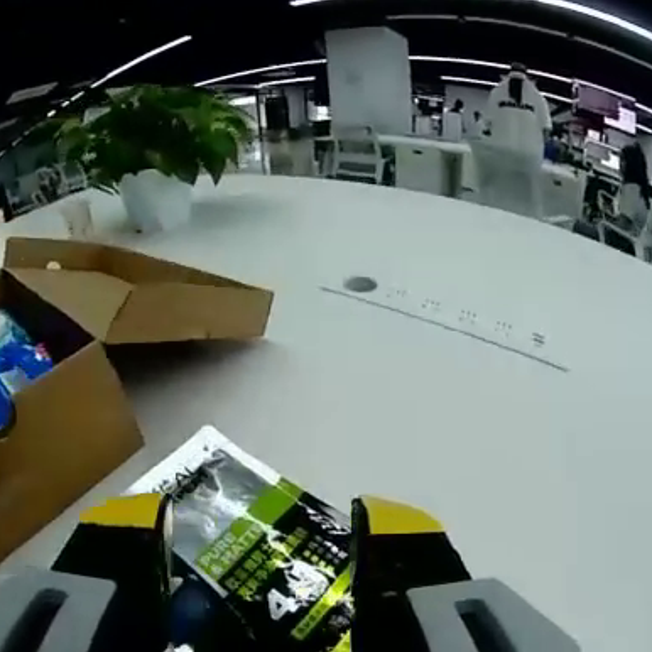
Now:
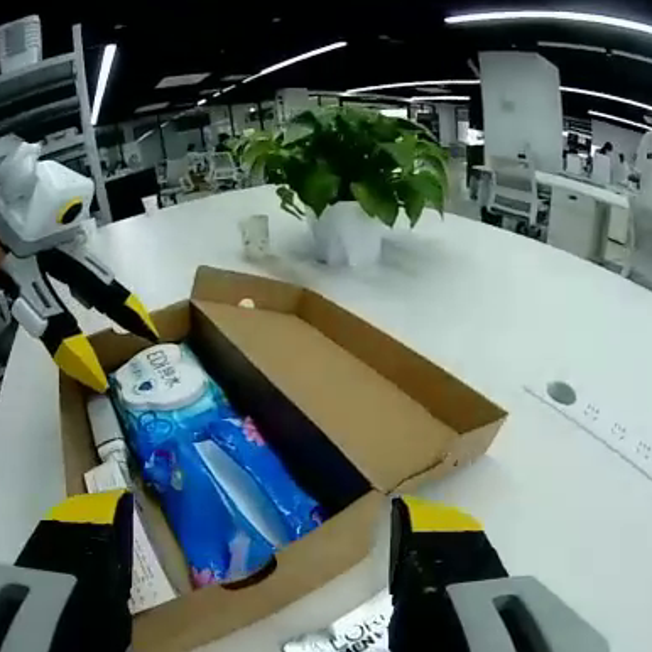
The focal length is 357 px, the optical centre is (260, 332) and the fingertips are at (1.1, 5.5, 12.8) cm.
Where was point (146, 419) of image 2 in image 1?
out of view
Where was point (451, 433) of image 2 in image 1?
[211, 316]
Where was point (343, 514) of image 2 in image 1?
[66, 358]
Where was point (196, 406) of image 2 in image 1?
[0, 343]
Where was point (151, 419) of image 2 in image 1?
out of view
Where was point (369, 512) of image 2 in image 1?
[98, 363]
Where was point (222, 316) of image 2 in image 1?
[28, 275]
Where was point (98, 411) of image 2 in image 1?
out of view
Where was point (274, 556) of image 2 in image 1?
[13, 398]
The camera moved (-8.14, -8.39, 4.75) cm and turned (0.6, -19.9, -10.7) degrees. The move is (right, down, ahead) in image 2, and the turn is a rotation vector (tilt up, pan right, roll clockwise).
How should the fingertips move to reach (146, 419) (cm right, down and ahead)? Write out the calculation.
Same point in image 1: out of view, so can't triangulate
Depth ≈ 27.3 cm
Right of the camera ≈ -9.2 cm
Down from the camera ≈ 7.0 cm
Offset = (right, down, depth) − fingertips = (-9.2, 7.0, 27.3) − (1.1, 5.5, 12.8) = (-10.3, 1.5, 14.5) cm
Between the fingers? no
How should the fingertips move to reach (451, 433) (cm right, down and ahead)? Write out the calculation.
Same point in image 1: (211, 316)
Lens distortion: too large to triangulate
Depth ≈ 26.2 cm
Right of the camera ≈ 16.1 cm
Down from the camera ≈ 8.5 cm
Offset = (right, down, depth) − fingertips = (16.1, 8.5, 26.2) − (1.1, 5.5, 12.8) = (15.0, 3.0, 13.4) cm
Between the fingers? no
